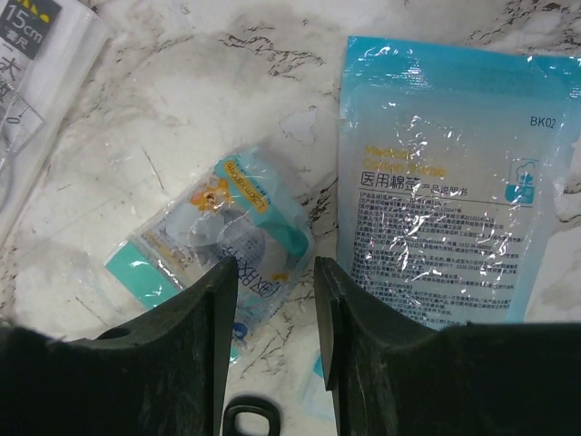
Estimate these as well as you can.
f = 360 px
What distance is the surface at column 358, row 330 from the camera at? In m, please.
0.076
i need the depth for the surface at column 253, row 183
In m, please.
0.143
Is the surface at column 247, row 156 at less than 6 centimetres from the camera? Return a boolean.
False
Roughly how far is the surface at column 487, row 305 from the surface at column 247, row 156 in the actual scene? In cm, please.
11.8
